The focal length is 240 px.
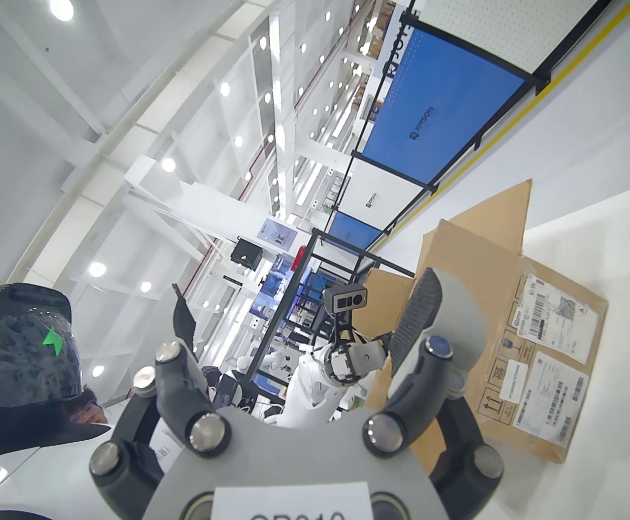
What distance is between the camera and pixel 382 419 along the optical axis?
61 millimetres

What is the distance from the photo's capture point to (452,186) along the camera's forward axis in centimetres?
262.8

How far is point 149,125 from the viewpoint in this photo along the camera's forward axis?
3.079m

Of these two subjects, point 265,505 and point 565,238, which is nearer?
point 265,505

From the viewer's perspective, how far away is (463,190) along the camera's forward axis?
2.321 m

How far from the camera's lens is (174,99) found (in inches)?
120.57

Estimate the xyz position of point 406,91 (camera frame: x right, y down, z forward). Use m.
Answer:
(0.879, -1.601, 2.093)

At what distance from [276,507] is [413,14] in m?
2.546

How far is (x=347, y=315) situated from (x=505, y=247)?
24.9 cm

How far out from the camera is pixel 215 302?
619.9cm

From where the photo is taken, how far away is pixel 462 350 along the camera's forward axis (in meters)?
0.076

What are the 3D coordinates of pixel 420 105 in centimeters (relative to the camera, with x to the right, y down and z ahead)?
(103.2, -151.5, 215.4)

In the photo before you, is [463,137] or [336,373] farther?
[463,137]

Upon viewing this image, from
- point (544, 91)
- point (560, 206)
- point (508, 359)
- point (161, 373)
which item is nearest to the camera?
point (161, 373)

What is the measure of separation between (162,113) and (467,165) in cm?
387.6

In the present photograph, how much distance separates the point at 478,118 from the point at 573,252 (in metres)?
2.386

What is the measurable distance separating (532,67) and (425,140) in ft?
3.406

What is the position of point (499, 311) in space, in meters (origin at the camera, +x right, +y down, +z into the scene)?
(0.244, 0.060, 0.302)

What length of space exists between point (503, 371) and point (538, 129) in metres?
2.154

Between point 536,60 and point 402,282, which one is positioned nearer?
point 402,282

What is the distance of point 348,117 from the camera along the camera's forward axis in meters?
5.955

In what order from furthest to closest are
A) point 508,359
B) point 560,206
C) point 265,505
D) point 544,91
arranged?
point 544,91
point 560,206
point 508,359
point 265,505

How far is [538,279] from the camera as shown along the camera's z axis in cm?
30.5
